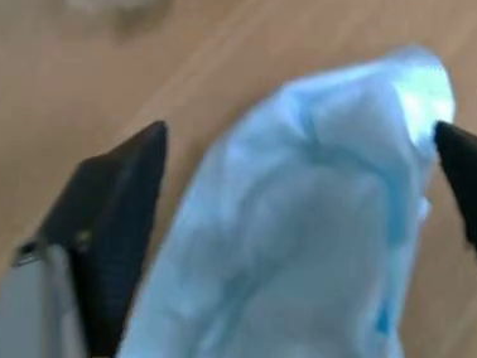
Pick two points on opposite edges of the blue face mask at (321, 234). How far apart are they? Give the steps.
Physical size: about 9.8 cm
Edge pixels: (180, 208), (414, 251)
Size in the image = sqrt((414 - 180)^2 + (251 - 208)^2) = 238 px
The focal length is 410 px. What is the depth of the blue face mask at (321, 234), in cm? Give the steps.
Depth = focal length * physical size / size in the image = 410 * 9.8 / 238 = 16.9 cm
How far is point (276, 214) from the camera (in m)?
0.173
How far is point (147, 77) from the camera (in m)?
0.234
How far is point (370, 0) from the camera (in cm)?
22.5
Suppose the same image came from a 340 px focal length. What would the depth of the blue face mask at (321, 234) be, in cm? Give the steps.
Depth = focal length * physical size / size in the image = 340 * 9.8 / 238 = 14.0 cm
